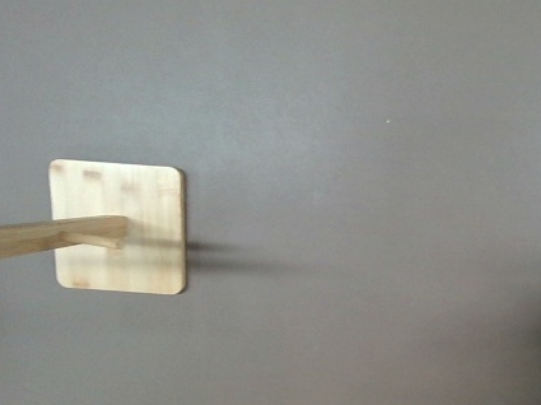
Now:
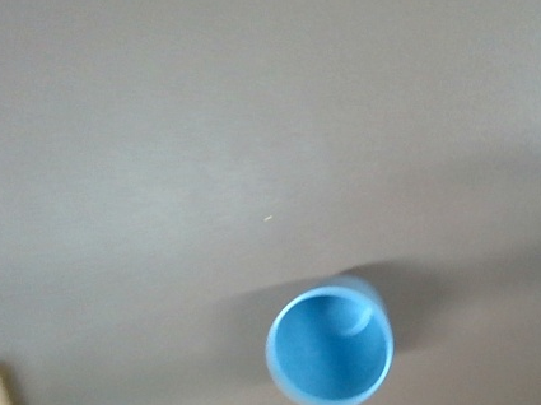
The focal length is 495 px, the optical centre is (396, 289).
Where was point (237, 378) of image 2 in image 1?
[333, 223]
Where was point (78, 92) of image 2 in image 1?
[292, 9]
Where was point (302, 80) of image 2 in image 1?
[433, 40]
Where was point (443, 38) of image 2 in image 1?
[527, 38]
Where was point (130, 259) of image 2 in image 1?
[289, 123]
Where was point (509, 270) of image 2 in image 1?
[529, 198]
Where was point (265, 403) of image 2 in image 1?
[346, 245]
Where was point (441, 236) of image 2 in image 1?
[491, 163]
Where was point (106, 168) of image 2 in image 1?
[293, 61]
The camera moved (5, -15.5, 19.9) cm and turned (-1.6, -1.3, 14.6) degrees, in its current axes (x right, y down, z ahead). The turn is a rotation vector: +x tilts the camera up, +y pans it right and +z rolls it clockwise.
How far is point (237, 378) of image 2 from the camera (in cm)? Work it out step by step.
In image 1: (333, 223)
Lens distortion: small
Corrected for the turn = (333, 223) rotated by (1.6, 1.3, -14.6) degrees = (328, 226)
Shift in y = 226 - 378 = -152 px
Pixels from centre = 226 - 289 = -63 px
Depth = (focal length · move down - pixels from centre · move ahead) / shift = (495 · (-15.5) - (-63) · 19.9) / (-152) = (-7672.5 - (-1253.7)) / (-152) = -6418.8 / (-152) = 42.2 cm
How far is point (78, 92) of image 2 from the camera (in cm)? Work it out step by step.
In image 1: (292, 9)
Lens distortion: small
Corrected for the turn = (292, 9) rotated by (1.6, 1.3, -14.6) degrees = (233, 27)
Shift in x = 233 - 78 = 155 px
Pixels from centre = 233 - 396 = -163 px
Depth = (focal length · move right - pixels from centre · move ahead) / shift = (495 · 5 - (-163) · 19.9) / 155 = (2475 - (-3243.7)) / 155 = 5718.7 / 155 = 36.9 cm
